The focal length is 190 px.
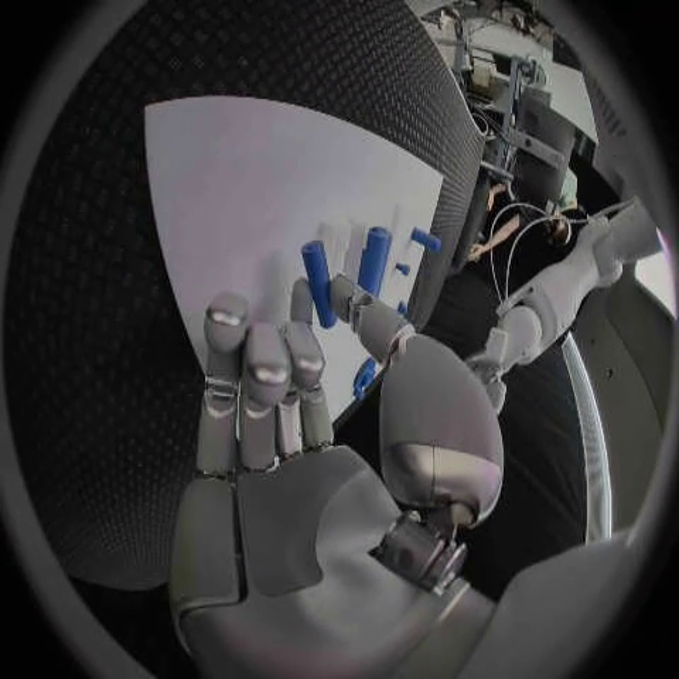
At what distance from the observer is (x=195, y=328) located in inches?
3.94

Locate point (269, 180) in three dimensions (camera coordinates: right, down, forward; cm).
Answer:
(-3.8, -7.4, 9.3)

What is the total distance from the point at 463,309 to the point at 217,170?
81.68 inches

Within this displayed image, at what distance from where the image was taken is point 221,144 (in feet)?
0.214

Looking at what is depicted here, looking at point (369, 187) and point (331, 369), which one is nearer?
point (369, 187)

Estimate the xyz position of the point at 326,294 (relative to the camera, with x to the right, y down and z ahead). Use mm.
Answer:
(-6, -24, 131)

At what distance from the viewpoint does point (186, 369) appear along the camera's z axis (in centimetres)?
10.9

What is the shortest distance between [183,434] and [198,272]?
11.8cm

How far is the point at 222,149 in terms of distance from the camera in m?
0.067

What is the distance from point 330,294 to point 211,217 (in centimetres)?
8.5

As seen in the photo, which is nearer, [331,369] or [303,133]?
[303,133]

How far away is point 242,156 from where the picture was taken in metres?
0.076

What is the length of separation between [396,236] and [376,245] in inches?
3.41

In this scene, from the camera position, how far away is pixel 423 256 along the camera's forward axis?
1.152 feet

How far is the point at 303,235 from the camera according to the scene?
13.0cm

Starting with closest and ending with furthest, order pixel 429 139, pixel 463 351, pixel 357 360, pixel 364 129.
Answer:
pixel 364 129, pixel 429 139, pixel 357 360, pixel 463 351

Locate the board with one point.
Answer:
(241, 186)

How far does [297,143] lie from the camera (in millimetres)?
92
